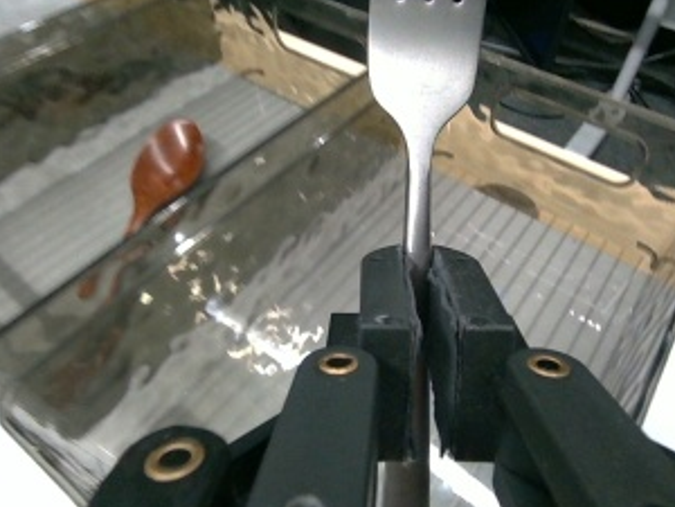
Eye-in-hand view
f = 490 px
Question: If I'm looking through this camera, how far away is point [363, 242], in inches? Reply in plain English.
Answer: In this image, the depth of point [363, 242] is roughly 10.6 inches.

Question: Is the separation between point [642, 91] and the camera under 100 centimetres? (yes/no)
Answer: No

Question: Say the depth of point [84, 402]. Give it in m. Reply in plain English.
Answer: The distance from the camera to point [84, 402] is 0.206 metres.

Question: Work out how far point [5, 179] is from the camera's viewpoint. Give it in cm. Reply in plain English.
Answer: The estimated depth of point [5, 179] from the camera is 29.6 centimetres.

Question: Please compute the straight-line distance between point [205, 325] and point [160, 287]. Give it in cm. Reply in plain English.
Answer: As the crow flies, point [205, 325] to point [160, 287] is 4.1 centimetres.

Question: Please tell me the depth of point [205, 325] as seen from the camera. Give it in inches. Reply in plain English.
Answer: Along the camera's viewing axis, point [205, 325] is 9.4 inches out.

